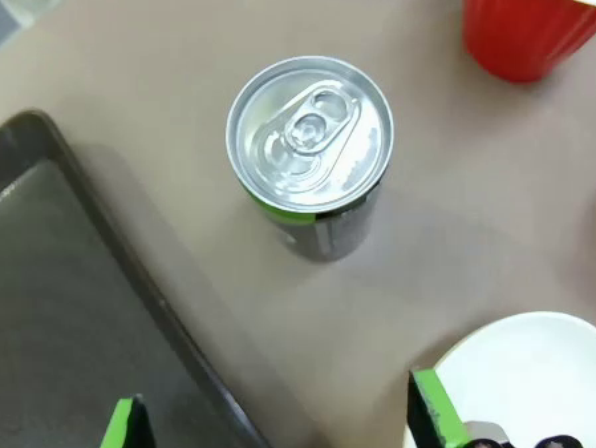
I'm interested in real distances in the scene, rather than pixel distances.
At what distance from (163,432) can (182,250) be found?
0.09m

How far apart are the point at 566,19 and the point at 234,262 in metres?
0.20

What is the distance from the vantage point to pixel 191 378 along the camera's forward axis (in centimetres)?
22.2

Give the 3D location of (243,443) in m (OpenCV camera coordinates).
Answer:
(-0.024, 0.106, 0.215)

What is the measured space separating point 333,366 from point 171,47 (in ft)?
0.64

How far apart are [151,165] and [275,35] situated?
4.08 inches

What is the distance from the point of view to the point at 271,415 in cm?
22.1

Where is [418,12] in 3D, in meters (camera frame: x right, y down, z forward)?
(0.078, -0.130, 0.274)

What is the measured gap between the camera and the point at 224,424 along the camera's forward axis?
21.9 cm

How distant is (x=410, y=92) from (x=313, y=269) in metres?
0.11

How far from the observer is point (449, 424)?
105mm

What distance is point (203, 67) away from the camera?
0.842 ft

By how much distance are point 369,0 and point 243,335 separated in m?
0.21

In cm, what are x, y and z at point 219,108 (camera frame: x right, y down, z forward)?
(-4.1, -6.2, 25.1)

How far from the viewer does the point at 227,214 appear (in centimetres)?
24.0

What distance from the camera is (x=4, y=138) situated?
0.750 ft

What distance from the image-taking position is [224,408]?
215 millimetres

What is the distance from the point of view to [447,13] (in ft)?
0.90
